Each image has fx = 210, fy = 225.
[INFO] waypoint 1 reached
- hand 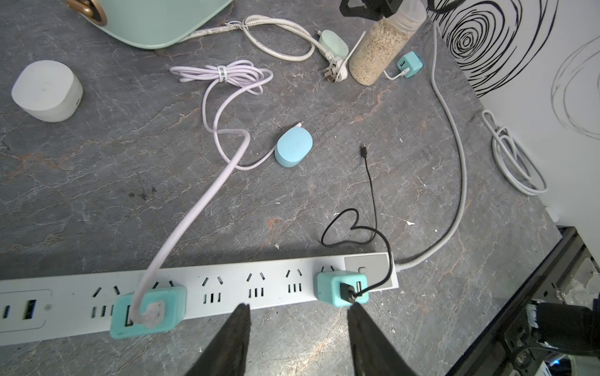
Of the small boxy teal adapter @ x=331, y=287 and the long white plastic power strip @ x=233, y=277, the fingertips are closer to the small boxy teal adapter.
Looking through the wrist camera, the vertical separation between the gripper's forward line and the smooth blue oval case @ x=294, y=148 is 0.4 centimeters up.
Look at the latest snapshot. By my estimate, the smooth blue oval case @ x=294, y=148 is 29.1 centimeters from the camera.
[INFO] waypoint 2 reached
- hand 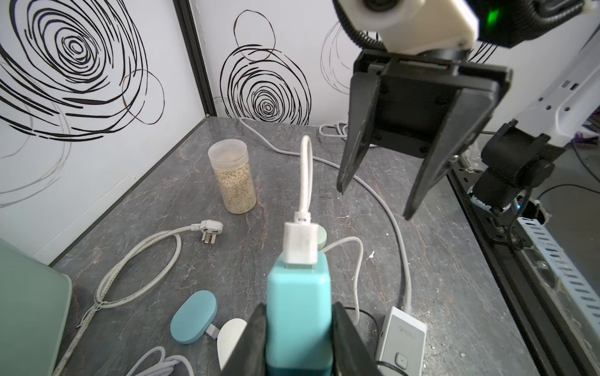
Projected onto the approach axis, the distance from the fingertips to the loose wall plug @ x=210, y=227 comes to 23.4 centimeters.
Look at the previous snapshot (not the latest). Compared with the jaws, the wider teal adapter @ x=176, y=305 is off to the left.
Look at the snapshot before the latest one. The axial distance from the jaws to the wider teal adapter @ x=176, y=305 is 4.3 centimeters.
